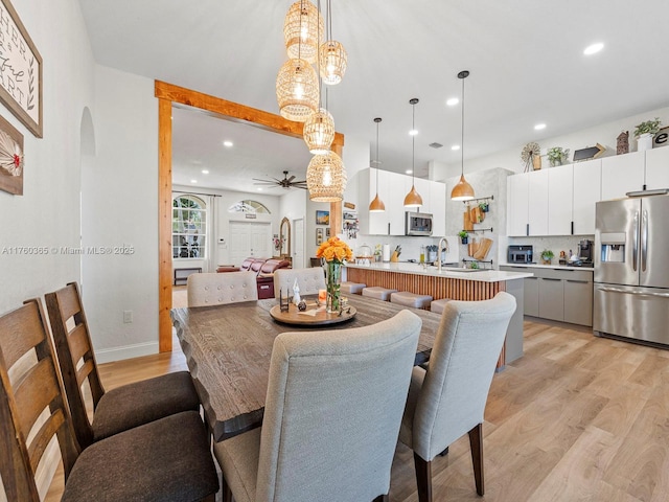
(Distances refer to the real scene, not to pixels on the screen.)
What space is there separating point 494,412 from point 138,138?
420 centimetres

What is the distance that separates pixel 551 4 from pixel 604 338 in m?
3.86

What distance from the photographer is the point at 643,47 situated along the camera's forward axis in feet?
8.66

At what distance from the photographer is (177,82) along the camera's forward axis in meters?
3.26

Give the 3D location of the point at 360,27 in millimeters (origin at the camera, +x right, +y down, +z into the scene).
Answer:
(212, -1846, 2416)

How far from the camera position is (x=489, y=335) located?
46.4 inches

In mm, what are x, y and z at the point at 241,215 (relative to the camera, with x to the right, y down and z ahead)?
(-3140, -1189, 9914)

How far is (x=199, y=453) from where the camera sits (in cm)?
102

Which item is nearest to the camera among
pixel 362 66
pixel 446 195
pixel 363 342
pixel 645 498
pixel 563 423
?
pixel 363 342

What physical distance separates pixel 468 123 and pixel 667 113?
2.38 meters

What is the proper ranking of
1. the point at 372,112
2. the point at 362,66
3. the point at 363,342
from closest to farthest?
the point at 363,342 < the point at 362,66 < the point at 372,112

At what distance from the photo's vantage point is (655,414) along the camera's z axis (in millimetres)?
2092

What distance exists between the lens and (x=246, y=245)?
396 inches

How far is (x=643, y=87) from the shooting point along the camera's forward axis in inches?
129

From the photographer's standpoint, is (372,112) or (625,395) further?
(372,112)

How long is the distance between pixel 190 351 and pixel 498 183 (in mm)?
5396

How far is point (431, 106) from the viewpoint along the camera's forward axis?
3.77 metres

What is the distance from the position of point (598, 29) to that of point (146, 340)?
5158mm

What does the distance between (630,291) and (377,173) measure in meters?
3.67

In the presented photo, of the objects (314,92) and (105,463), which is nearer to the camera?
(105,463)

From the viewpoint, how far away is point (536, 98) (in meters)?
3.54

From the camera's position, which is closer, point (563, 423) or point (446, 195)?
point (563, 423)

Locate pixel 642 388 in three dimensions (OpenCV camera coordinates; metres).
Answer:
(2.60, 1.16, 2.47)
